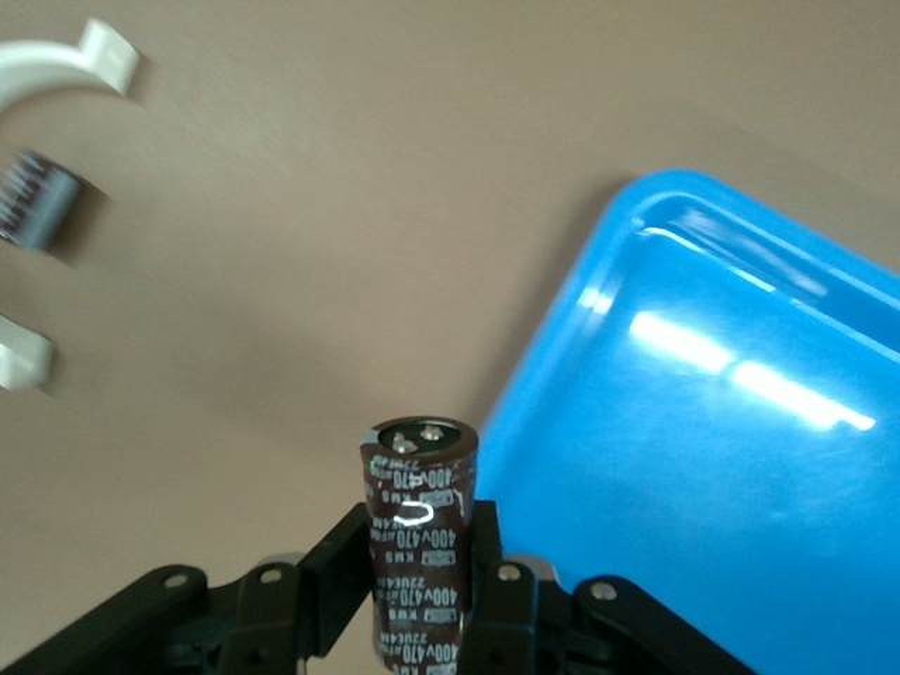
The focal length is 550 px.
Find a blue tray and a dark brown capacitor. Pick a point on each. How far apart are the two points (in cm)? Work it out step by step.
Blue tray: pixel (731, 464), depth ≈ 29.5 cm
Dark brown capacitor: pixel (419, 494), depth ≈ 12.6 cm
Gap in the image plane ≈ 16.2 cm
Depth gap = 29.5 - 12.6 = 16.9 cm
Distance = √(gap in the image plane² + depth gap²) = √(16.2² + 16.9²) = 23.4 cm
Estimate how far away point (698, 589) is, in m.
0.300
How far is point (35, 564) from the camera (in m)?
0.323
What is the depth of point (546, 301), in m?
0.298
